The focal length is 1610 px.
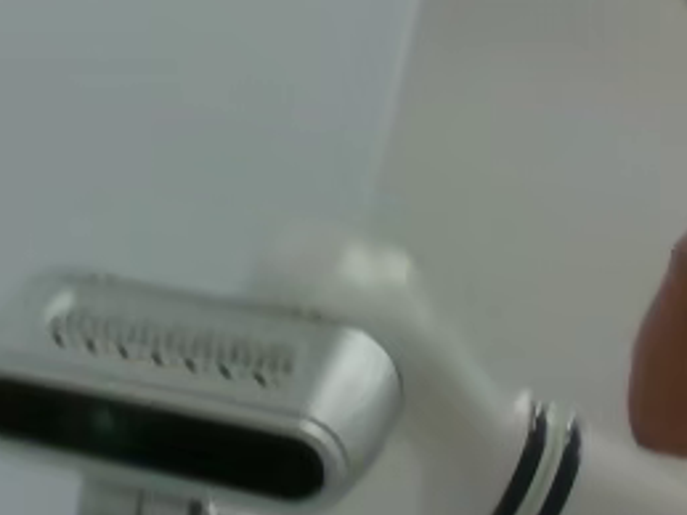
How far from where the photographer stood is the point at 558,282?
176.1 cm

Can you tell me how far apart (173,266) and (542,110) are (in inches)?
37.71

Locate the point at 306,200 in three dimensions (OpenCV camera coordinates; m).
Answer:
(-0.021, -0.033, 0.929)

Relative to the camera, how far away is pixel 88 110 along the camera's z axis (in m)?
0.922

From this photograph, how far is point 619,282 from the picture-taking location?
1.771 m

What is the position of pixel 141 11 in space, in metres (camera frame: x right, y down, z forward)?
(-0.117, -0.144, 0.940)

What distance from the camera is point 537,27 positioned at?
1821 millimetres

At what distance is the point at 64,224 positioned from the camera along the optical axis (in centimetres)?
90.6

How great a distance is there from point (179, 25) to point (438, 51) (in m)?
0.885

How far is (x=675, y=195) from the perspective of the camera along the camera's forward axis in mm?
1804

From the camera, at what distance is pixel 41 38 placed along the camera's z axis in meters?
0.928

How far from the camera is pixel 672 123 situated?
1.823 m

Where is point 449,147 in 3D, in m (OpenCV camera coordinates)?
(0.114, -0.119, 1.777)

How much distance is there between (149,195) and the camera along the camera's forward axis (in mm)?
916
